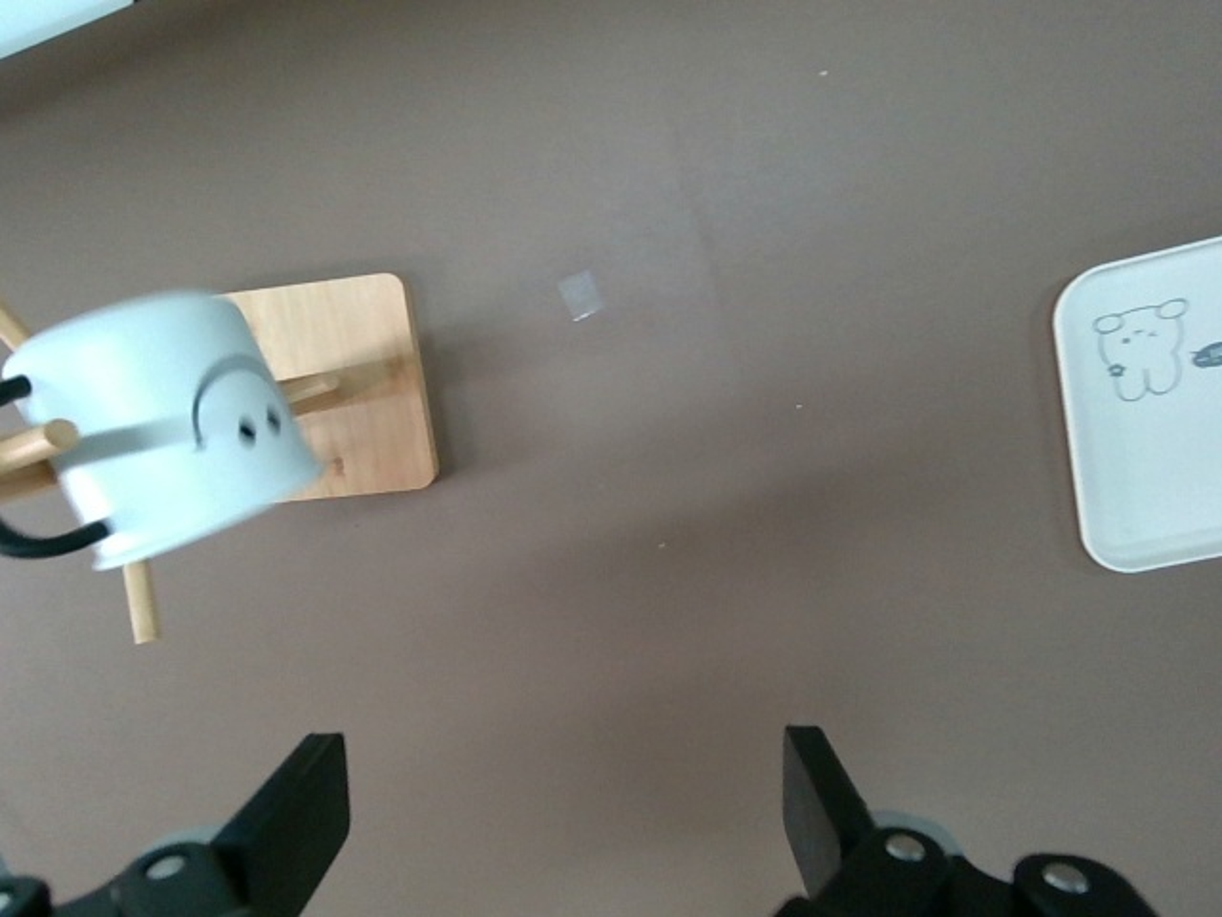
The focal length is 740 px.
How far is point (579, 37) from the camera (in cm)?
49.1
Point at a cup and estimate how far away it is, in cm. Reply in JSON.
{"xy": [193, 444], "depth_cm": 28.0}
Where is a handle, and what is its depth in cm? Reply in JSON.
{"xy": [14, 545], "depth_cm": 26.3}
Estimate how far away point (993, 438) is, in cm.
52.3
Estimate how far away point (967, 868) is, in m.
0.105
